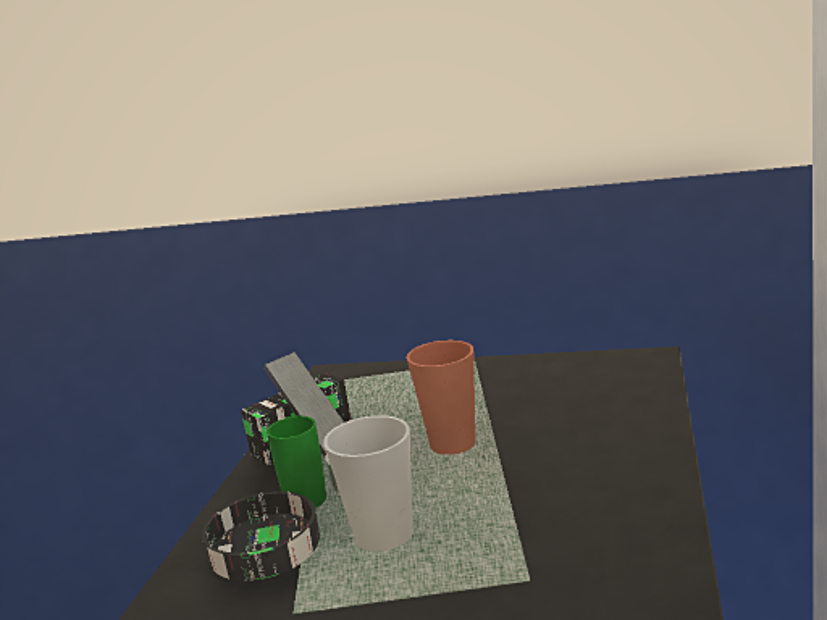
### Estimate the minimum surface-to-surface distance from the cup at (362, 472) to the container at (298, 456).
55 millimeters.

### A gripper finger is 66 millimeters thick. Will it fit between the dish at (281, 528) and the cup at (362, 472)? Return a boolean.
False

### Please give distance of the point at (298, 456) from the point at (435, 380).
166 millimeters.

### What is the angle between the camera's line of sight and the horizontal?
19°.

